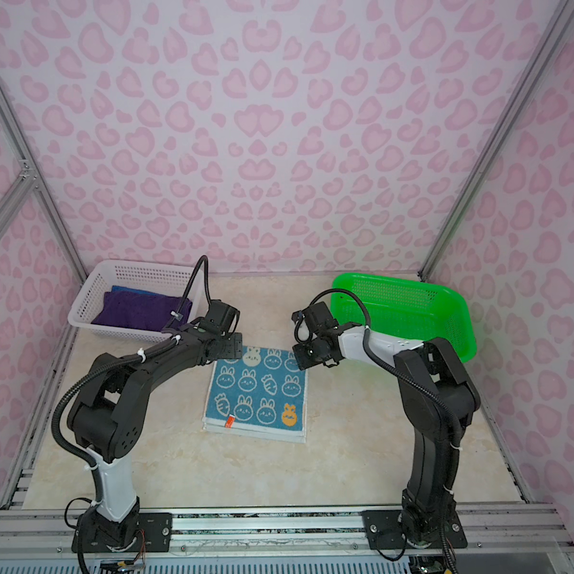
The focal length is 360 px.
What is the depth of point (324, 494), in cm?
80.2
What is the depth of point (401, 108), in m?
0.867
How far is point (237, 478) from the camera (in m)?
0.822
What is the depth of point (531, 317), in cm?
84.5
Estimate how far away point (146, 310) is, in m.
1.086
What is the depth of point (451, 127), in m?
0.895
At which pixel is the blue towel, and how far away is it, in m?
(115, 288), 1.168 m
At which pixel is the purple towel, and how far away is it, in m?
(121, 309), 1.084 m
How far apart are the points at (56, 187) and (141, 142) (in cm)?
29.1
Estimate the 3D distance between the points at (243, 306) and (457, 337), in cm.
62.1
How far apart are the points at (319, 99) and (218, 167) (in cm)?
30.1
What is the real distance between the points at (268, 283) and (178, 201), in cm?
39.8
